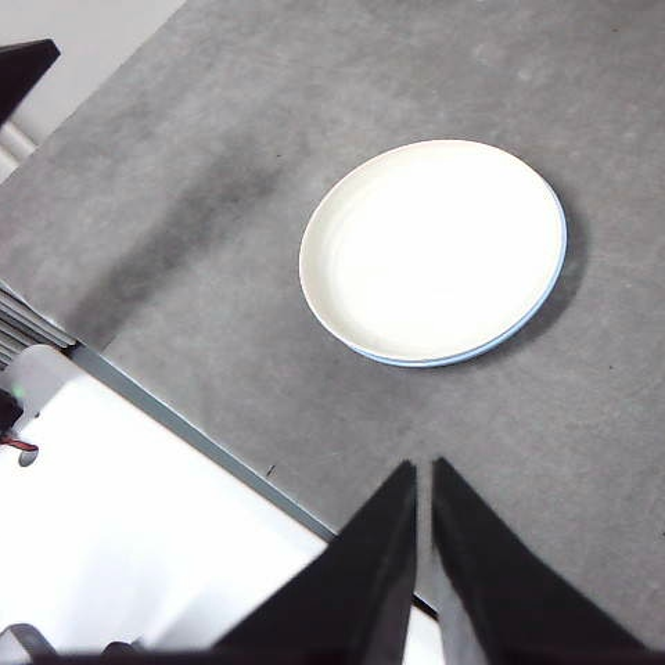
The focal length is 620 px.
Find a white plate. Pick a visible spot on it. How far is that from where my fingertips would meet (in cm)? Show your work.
Where the fingertips would meet: pixel (426, 480), depth ≈ 12.3 cm
White plate: pixel (431, 247), depth ≈ 49.7 cm
Forward = object depth - fingertip depth = 49.7 - 12.3 = 37.4 cm
Right of the fingertips ≈ 0.7 cm
Down from the fingertips ≈ -9.6 cm
Total distance = sqrt(forward^2 + right^2 + down^2) = sqrt(37.4^2 + 0.7^2 + (-9.6)^2) = 38.6 cm
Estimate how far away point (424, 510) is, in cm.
40.6
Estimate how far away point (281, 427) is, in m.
0.467
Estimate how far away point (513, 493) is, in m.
0.396
